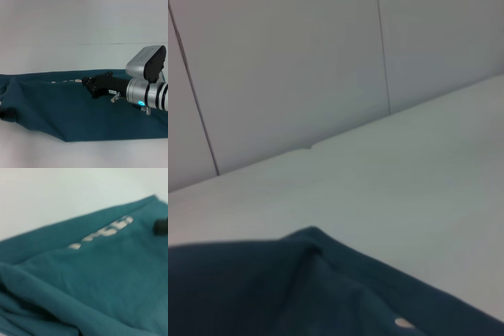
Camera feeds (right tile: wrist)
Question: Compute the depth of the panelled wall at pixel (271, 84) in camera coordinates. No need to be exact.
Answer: 29 inches

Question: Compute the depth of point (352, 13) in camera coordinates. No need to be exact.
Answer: 31 inches

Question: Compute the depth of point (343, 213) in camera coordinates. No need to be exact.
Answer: 20 inches

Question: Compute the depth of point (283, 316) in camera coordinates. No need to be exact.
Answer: 14 inches

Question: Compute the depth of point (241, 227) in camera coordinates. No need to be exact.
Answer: 20 inches

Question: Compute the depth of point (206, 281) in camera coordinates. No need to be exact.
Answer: 15 inches

